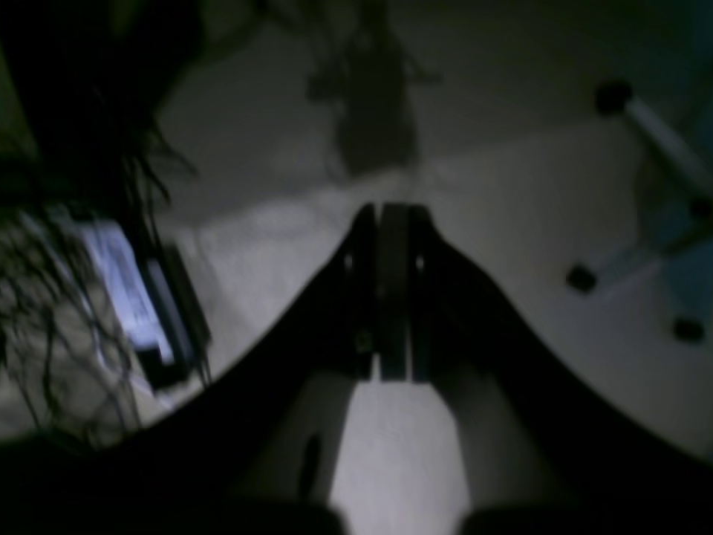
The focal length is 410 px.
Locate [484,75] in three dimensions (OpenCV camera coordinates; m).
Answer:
(0.053, -0.079, 0.163)

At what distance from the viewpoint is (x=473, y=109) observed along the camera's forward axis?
0.165 metres

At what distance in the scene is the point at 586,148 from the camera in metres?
0.175

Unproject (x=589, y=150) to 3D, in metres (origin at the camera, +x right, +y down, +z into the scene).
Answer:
(0.107, -0.054, 0.175)

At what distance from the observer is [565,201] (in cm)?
17.8

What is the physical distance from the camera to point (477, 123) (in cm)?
16.7

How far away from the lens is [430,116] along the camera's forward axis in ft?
0.539

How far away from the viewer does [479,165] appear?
170 mm

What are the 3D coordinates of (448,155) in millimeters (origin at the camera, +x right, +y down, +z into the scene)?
(39, -47, 168)

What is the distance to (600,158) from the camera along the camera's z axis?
17.7 cm

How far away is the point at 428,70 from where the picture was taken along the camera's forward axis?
0.528 feet

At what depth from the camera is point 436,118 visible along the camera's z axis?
0.165 m
